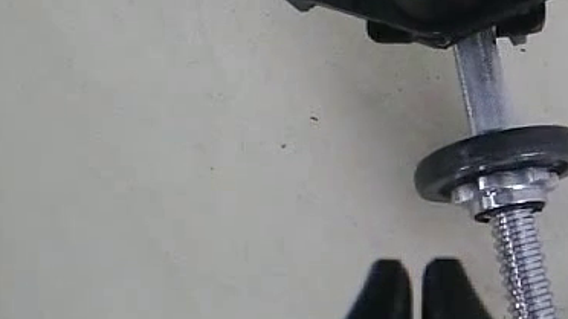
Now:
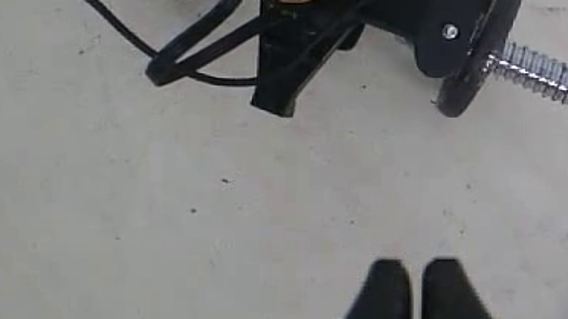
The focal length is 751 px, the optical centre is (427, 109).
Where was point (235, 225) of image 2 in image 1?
[323, 162]
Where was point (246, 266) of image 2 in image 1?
[332, 203]
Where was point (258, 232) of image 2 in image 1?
[345, 171]
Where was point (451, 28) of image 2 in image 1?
moved
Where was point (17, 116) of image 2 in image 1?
[118, 46]
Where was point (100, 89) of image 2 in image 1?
[195, 23]
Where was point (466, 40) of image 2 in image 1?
moved
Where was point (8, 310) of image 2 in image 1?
[108, 231]
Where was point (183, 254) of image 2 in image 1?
[273, 188]
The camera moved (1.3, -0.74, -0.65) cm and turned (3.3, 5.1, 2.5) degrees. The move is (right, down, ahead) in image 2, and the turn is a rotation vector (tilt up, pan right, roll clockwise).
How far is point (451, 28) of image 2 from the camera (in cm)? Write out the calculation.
Match in image 1: it moved, so can't triangulate
Estimated depth ≈ 32.3 cm
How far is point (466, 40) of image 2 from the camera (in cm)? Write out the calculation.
Match in image 1: it moved, so can't triangulate
Estimated depth ≈ 32.4 cm
